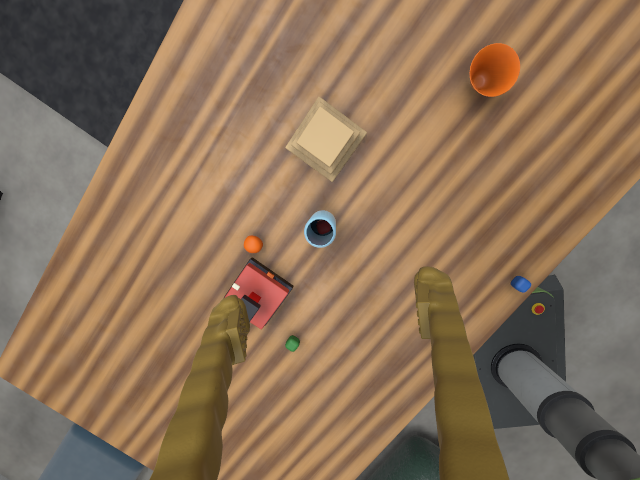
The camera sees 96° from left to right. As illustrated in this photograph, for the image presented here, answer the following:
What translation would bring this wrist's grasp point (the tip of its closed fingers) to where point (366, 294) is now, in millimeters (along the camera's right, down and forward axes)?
(89, 75, 417)

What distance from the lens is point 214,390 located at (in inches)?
3.73

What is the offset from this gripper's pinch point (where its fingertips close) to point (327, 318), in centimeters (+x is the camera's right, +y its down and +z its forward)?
(1.0, 12.8, 43.2)

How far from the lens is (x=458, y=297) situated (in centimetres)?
57.8

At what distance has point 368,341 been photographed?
1.992 feet

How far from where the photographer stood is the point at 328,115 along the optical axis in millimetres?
483

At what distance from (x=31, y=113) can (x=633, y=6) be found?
6.620ft

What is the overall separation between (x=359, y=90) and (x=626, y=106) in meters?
0.458

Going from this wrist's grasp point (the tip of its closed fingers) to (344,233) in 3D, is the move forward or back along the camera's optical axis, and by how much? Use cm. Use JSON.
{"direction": "forward", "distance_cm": 39.6}

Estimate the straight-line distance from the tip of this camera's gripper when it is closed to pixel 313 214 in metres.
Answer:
0.384

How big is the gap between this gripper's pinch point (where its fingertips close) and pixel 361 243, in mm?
406

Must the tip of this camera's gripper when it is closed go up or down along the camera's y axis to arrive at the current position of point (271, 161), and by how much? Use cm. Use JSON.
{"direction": "up", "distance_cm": 18.4}

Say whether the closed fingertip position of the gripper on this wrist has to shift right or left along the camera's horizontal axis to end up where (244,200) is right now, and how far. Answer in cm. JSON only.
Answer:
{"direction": "left", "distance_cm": 15.3}

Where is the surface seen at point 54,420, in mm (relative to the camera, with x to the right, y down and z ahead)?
(-1511, 1027, 1640)

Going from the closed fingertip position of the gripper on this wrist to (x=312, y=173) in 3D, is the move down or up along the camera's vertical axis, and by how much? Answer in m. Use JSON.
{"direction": "up", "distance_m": 0.162}

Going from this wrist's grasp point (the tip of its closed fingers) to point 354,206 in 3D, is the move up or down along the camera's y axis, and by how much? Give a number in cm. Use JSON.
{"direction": "up", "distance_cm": 10.0}

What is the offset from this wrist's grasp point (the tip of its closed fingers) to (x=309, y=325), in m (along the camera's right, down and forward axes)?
(-0.028, 0.145, 0.438)

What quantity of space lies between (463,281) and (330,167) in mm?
344

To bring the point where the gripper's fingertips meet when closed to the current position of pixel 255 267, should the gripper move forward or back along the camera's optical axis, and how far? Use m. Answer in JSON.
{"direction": "forward", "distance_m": 0.391}

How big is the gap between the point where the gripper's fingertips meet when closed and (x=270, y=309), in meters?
0.416
